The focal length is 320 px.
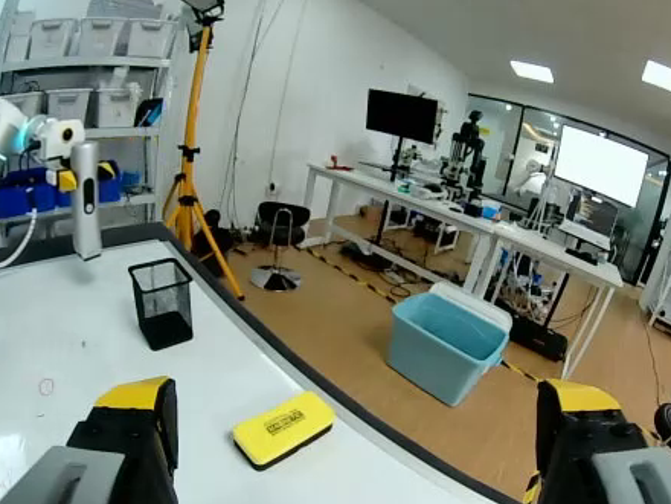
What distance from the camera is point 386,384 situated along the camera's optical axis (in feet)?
4.819

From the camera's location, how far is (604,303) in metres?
1.214

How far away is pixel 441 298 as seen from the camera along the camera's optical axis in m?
1.653

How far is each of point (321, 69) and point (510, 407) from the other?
3.271m

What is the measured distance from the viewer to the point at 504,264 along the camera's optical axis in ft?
7.765

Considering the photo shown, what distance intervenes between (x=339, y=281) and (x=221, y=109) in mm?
1718

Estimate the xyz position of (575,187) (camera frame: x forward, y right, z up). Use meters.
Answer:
(1.618, 1.539, 0.415)

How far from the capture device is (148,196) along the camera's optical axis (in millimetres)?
1738

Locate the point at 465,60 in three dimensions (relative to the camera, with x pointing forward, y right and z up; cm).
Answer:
(409.8, 200.2, 301.4)

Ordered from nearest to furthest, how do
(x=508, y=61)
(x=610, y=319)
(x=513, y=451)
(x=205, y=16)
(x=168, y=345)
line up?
(x=168, y=345)
(x=513, y=451)
(x=205, y=16)
(x=610, y=319)
(x=508, y=61)

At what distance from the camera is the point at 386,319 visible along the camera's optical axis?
2.001m

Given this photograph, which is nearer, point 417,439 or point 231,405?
point 231,405

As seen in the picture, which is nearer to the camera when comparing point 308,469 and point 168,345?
point 308,469

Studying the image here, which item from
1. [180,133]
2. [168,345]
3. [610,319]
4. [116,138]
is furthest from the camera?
[610,319]

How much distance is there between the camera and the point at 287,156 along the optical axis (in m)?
3.070

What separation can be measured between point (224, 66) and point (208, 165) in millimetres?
856

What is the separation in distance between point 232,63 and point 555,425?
2.892 m

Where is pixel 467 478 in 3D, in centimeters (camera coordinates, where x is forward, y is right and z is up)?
(27.4, 14.3, -25.8)

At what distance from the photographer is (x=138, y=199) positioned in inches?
65.83

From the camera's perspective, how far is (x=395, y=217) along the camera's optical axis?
4091mm

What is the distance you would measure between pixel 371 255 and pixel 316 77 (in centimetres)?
187.5

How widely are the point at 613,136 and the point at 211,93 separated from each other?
5685 mm

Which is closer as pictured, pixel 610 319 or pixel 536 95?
pixel 610 319
